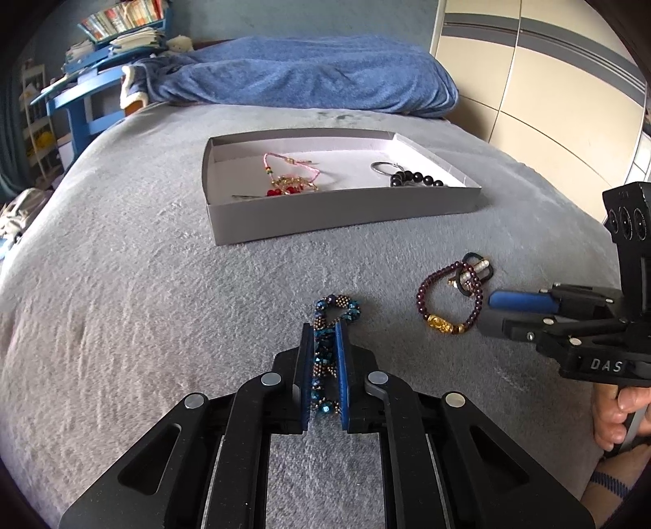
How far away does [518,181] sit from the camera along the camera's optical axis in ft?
1.473

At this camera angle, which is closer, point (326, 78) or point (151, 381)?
point (151, 381)

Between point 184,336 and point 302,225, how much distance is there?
0.116 meters

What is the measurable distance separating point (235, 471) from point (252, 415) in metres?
0.021

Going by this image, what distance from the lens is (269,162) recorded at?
0.955ft

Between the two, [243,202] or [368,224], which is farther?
[368,224]

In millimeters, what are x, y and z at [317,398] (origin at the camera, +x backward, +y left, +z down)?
(-105, 4, 60)

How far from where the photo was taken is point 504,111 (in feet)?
3.270

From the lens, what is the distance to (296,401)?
7.2cm

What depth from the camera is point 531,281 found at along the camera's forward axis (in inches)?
7.50

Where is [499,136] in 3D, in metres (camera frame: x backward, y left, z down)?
(-1.114, -1.072, -0.815)

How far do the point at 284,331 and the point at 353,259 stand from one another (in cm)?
7.7

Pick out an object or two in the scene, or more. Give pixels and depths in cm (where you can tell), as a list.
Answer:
- blue blanket (309, 73): 71.8 cm
- wardrobe (549, 89)
- black bead bracelet (414, 178)
- pink cord bracelet (289, 167)
- red bracelet (427, 292)
- grey shallow box (325, 215): 19.1 cm

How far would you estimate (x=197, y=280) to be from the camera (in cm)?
15.1

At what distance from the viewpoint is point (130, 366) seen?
0.101m

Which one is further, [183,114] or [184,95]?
[184,95]

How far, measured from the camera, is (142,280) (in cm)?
14.3
